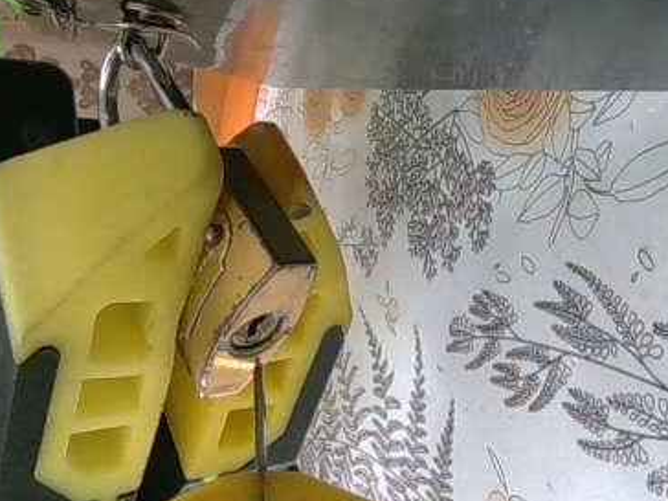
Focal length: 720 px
**Depth to the key at (x=261, y=430), please. Measure in centimetres. Round it.**
12 cm

**The spot at pixel (x=399, y=191) and the padlock at (x=244, y=296): which one is nearer to the camera?**
the padlock at (x=244, y=296)

**How far does the spot at pixel (x=10, y=311) lie from the point of view of this shot (centimetres)? Round it.**
9 cm

**What is the distance between the camera and the spot at pixel (x=617, y=362) (centimetres)? Round it.**
14 cm

**what's the real distance the key at (x=261, y=430) to the padlock at (x=244, y=296)
Measure in centimetres. Round it.**
3 cm

**Along the viewing direction, how far away is the spot at pixel (x=164, y=450) (centimetres)? Round it.**
13 cm

**For this image, is the camera closer to the spot at pixel (x=584, y=389) or not, when compared with the spot at pixel (x=378, y=285)? Write 1 for yes and 0 for no.**
1

**Camera-to-spot at pixel (x=580, y=336) range (centimetres)? Round it.**
15 cm

